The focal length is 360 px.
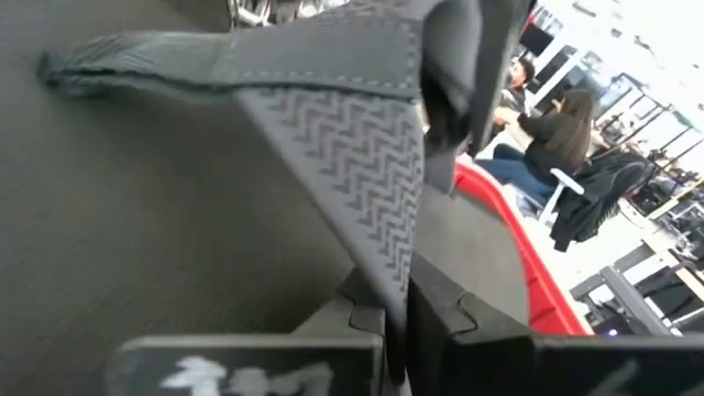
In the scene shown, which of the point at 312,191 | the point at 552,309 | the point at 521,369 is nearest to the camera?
the point at 521,369

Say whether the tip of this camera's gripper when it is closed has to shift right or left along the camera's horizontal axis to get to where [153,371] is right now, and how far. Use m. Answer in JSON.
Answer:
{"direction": "left", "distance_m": 0.030}

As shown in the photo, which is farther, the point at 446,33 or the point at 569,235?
the point at 569,235

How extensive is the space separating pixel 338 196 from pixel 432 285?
28 millimetres

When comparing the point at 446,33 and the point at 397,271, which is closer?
the point at 397,271

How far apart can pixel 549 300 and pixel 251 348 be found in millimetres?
359

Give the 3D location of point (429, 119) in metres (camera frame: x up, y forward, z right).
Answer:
(0.027, 0.120, 0.026)

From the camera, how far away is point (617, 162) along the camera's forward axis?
5.496 ft

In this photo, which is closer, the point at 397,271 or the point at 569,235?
the point at 397,271

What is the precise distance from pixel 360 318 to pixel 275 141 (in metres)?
0.040

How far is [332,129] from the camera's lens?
0.076 meters

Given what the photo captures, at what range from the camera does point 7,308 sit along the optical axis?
8.0cm

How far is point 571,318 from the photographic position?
30.8 cm

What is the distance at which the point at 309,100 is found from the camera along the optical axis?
7.6cm

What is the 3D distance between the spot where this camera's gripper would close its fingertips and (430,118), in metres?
0.050

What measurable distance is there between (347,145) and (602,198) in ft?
6.086

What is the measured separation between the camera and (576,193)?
1.618 m

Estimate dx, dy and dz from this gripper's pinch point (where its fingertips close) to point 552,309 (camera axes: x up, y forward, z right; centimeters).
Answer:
(-8.2, 21.2, 17.2)

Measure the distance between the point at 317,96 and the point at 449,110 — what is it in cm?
5.5

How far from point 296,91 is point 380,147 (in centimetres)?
2.2

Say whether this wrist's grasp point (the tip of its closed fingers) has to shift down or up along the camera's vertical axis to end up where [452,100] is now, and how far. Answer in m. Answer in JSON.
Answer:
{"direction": "up", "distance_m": 0.050}

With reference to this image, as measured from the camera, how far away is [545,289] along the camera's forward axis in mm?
333

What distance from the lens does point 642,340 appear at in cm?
3.4

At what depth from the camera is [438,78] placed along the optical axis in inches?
4.39

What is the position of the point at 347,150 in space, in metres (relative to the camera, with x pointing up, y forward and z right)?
(0.011, 0.077, -0.001)

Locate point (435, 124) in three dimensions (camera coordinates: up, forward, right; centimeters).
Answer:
(2.5, 12.0, 2.8)

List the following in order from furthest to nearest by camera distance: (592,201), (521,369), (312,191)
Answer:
(592,201), (312,191), (521,369)
